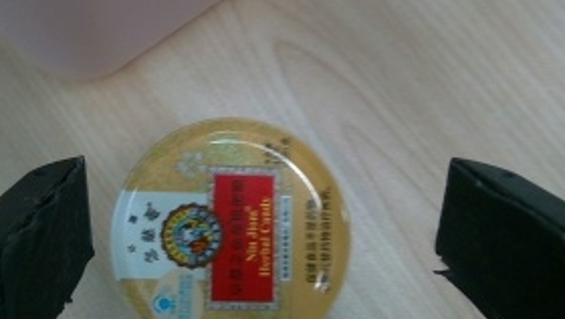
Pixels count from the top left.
1. I want to know how far the round tin at (233,237) is from the camera.
Options: 13 cm | 22 cm
13 cm
2. how far away is the point at (323,144) from the camera in this shot
Options: 16 cm | 29 cm
16 cm
3. Work out which of the point at (533,140) and the point at (229,295) is closer to the camera.
Options: the point at (229,295) | the point at (533,140)
the point at (229,295)
4. Compute the depth of the point at (57,112) in camera coordinates.
Options: 14 cm | 3 cm | 9 cm | 6 cm
14 cm
5. Can you estimate how far the round tin at (233,237) is from the point at (533,140)?
Options: 4 cm | 7 cm | 12 cm
12 cm
